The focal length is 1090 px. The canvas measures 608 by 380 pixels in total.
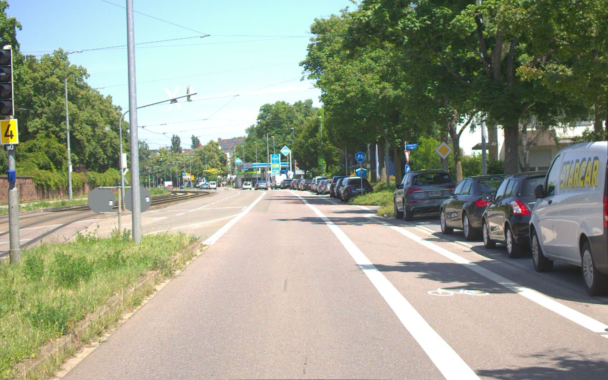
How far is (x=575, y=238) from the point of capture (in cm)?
1424

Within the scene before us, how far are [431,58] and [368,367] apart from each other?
102ft

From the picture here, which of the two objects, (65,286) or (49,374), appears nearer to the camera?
(49,374)

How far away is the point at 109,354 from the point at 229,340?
130 centimetres

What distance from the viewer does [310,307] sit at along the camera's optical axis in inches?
488

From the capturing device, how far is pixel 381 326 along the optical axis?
10.8m

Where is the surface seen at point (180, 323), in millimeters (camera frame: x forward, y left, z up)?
(11021, 1228, -1388)

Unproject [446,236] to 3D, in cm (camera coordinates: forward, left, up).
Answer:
(2669, -356, -122)

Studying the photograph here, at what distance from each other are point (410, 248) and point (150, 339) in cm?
1238

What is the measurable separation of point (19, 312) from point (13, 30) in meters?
55.1

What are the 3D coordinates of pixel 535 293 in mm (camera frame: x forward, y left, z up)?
(13783, -2964, -1356)

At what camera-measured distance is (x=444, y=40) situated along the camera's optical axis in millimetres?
36360

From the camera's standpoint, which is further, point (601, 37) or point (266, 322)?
point (601, 37)

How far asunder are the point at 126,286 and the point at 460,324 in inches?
161

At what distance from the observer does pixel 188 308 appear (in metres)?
12.4

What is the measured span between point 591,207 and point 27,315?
6.93 metres

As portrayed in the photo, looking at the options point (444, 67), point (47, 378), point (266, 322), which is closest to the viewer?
point (47, 378)

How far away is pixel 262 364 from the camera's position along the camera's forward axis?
8.64 meters

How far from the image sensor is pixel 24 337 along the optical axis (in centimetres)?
862

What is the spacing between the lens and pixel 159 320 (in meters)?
11.3

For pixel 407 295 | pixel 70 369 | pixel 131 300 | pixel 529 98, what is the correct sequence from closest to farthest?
pixel 70 369, pixel 131 300, pixel 407 295, pixel 529 98

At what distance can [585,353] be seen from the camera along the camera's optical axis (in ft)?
30.0

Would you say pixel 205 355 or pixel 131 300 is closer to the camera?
pixel 205 355
